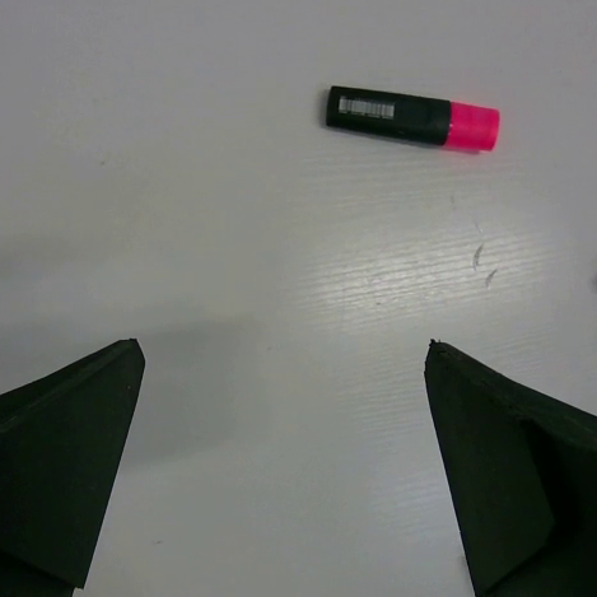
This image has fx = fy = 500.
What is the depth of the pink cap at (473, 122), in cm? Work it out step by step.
True span ≈ 2.6 cm
Edge pixels: (469, 150), (476, 106)
Apparent span = √((476 - 469)² + (150 - 106)²) = 45 px
Distance = focal length · true span / apparent span = 500 · 2.6 / 45 = 28.9 cm
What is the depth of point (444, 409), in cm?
13.1
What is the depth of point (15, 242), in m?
0.271
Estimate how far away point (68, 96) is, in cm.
27.4
